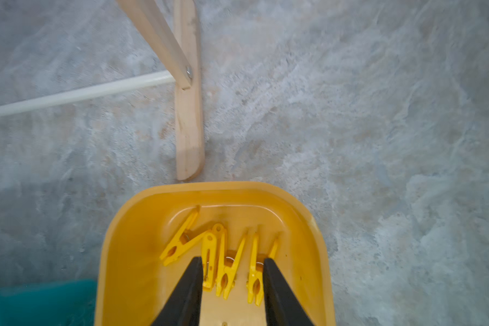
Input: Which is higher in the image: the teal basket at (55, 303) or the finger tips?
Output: the finger tips
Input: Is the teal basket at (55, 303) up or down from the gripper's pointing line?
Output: down
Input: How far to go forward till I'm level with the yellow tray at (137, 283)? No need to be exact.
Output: 4 centimetres
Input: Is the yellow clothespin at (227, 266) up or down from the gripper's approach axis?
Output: down
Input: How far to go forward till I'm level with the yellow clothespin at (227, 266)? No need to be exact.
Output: 5 centimetres
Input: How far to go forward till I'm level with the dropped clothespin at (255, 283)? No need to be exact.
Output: 4 centimetres
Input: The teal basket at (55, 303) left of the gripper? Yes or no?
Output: yes
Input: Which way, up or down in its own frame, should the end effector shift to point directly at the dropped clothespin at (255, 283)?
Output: down
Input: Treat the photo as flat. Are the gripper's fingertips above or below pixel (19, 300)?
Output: above
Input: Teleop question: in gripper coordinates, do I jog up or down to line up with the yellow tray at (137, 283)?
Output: down
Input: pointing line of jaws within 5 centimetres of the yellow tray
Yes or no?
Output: no
